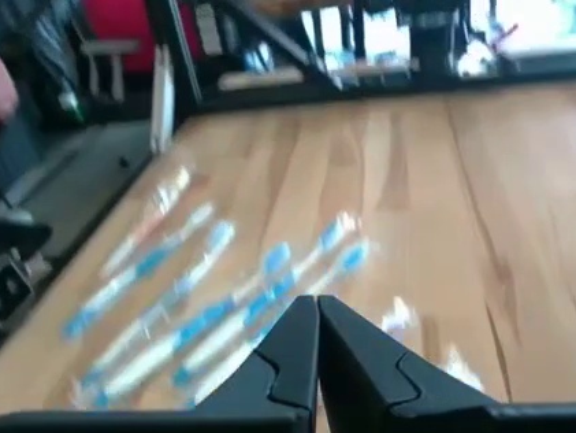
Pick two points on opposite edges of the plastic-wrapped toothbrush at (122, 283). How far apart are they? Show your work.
Physical size ≈ 18.4 cm
Edges: (64, 334), (213, 206)
Apparent size = √((213 - 64)² + (334 - 206)²) = 196 px
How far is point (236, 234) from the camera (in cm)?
41.8
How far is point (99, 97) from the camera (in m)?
0.78
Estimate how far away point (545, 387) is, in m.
0.25
